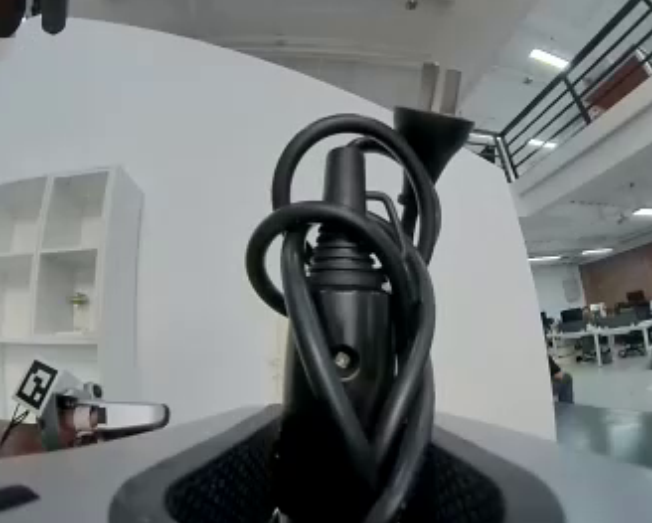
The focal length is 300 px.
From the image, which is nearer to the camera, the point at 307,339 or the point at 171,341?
the point at 307,339

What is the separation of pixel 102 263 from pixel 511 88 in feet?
22.28

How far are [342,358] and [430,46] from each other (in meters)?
6.21

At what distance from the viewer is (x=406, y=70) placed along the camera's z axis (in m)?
4.99

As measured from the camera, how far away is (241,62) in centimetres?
153.8

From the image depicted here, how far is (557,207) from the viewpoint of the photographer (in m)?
3.33

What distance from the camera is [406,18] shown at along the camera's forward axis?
405.2 cm

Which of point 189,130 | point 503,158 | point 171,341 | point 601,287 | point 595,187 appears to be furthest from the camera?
point 601,287

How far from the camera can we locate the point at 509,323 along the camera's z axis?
1337 millimetres

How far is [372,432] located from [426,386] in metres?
0.02

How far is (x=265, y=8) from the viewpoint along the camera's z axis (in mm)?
3847

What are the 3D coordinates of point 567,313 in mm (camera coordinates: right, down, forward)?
(5200, 1108, 5369)

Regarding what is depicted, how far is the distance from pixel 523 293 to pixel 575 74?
3204 mm

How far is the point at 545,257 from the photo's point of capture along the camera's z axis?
5.42m

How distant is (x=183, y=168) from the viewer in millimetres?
1298

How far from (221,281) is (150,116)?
3.179 feet

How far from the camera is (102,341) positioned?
2.782ft

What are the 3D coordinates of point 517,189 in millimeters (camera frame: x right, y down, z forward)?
(2541, -959, 3525)

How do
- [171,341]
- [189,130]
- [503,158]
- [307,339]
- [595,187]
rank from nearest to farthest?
1. [307,339]
2. [171,341]
3. [189,130]
4. [595,187]
5. [503,158]

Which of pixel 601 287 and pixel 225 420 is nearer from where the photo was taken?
pixel 225 420

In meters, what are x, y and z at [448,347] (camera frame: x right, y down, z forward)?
(0.536, 0.376, 1.234)

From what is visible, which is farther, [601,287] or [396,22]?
[601,287]

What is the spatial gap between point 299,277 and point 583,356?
25.278ft
